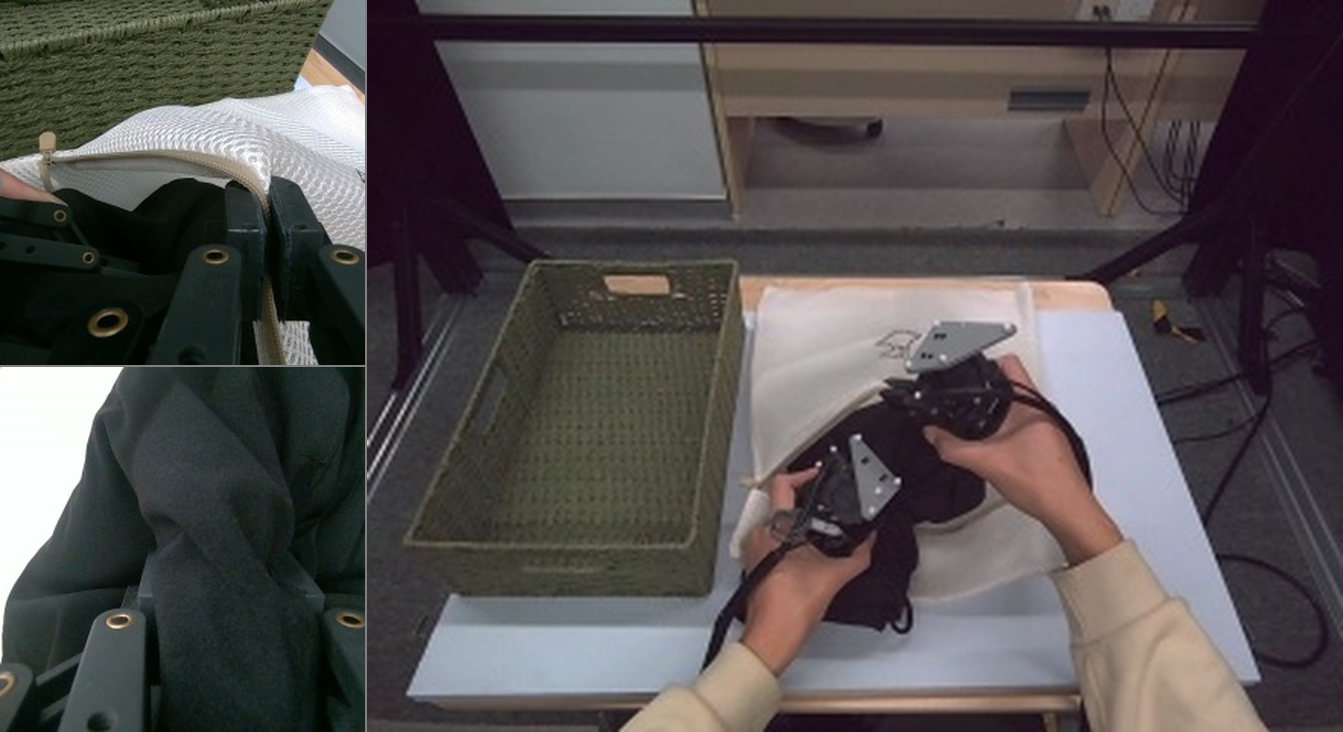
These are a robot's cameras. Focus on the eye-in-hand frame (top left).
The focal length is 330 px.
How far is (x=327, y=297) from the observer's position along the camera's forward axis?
6.1cm

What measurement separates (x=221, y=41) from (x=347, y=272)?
261 mm

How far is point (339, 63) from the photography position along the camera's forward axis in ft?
4.639

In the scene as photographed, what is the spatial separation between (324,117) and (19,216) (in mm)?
325

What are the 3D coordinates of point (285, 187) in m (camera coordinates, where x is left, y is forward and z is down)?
(-0.034, 0.104, 0.002)

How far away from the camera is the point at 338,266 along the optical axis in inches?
2.48

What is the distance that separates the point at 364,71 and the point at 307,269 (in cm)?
155.4

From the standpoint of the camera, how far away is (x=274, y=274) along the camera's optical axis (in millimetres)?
84

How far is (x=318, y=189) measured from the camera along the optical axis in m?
0.160

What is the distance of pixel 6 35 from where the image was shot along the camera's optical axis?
0.403m

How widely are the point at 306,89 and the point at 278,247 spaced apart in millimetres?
350

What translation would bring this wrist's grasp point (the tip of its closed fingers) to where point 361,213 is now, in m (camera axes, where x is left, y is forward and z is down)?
(-0.071, 0.056, 0.010)

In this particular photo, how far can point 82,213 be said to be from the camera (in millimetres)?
177

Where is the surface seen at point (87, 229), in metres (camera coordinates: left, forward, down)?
(0.047, 0.175, 0.023)

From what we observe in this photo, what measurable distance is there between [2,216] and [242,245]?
102mm

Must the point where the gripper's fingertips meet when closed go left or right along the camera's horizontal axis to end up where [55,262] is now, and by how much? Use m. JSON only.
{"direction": "left", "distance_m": 0.064}

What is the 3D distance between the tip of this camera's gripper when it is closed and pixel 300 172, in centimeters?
6.0

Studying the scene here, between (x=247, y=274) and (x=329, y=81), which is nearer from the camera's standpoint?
(x=247, y=274)

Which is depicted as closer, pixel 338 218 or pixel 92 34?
pixel 338 218

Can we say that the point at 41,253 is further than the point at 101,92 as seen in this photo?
No

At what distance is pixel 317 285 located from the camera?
0.068 metres

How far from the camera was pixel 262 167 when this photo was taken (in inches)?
4.75

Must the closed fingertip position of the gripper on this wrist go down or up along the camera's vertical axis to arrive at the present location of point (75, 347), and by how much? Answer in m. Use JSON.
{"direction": "down", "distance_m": 0.019}

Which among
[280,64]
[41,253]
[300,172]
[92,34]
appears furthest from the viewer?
[280,64]

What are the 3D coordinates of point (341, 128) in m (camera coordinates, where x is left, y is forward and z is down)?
(-0.179, 0.352, -0.061)

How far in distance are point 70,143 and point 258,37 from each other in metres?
0.190

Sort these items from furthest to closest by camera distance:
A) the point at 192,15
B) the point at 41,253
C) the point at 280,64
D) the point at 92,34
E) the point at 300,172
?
1. the point at 280,64
2. the point at 192,15
3. the point at 92,34
4. the point at 300,172
5. the point at 41,253
